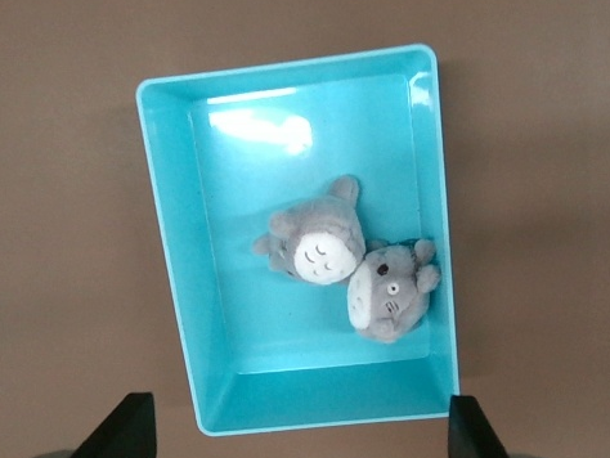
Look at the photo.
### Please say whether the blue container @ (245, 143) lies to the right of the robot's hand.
No

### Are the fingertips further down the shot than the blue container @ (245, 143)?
Yes

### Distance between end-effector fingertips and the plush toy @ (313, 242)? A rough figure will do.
28cm

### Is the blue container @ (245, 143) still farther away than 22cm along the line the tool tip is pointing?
Yes

